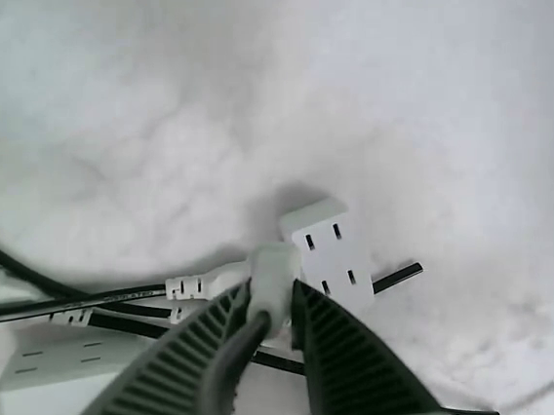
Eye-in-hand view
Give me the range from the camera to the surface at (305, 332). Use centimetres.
11.0

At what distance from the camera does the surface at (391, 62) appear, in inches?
7.6

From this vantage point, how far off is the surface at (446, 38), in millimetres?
196

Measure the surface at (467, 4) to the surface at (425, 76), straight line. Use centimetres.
3.6

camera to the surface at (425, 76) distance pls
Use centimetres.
19.7

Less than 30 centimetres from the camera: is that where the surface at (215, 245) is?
Yes.

